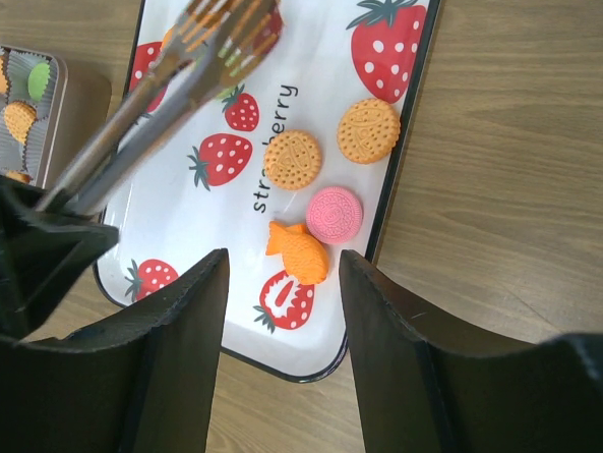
(1) Bucketing x into two bins where bin 0 is the right half, which does the part of the white tray at <172, 221> fall in, column 0 or column 1?
Solution: Column 1
(2) If I add a logo on one half, which half makes it overlap the part of the white tray at <172, 221>, left or right?
Solution: Left
